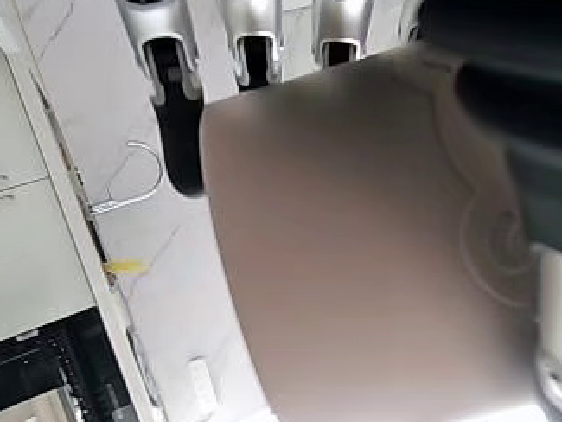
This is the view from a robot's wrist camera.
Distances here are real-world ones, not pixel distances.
The distance separating point (545, 89) and point (64, 263) is roughly 170.9 cm.
Between point (545, 89) and point (261, 357), the one lying at greater depth is point (261, 357).
The depth of point (64, 263) is 163.2 cm.
The camera sees point (73, 322) at a depth of 162.5 cm.
Point (89, 301) appears at a camera distance of 163.7 cm.
From the viewpoint of this photo, point (327, 286) is 10.2 cm away.
The vector from point (379, 120) to point (73, 322) has a length of 167.5 cm.
